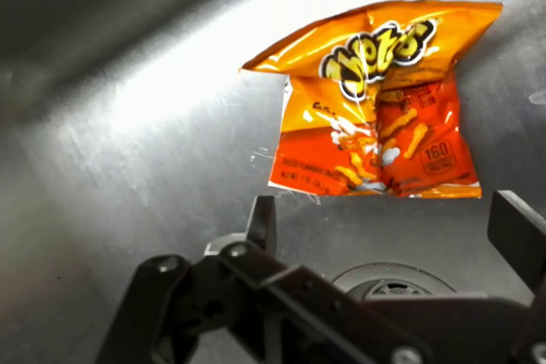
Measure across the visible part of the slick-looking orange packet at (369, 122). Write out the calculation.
True size ~ 9.5 cm
Endpoints: (368, 193), (373, 4)
Apparent size = sqrt((373 - 368)**2 + (193 - 4)**2) = 189 px
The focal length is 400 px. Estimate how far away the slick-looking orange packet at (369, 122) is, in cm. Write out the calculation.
Depth = focal length * true size / apparent size = 400 * 9.5 / 189 = 20.1 cm
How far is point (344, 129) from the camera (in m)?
0.206
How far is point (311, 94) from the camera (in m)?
0.207
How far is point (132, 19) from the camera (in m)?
0.256
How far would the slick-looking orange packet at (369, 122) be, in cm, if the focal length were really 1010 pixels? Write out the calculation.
Depth = focal length * true size / apparent size = 1010 * 9.5 / 189 = 50.8 cm
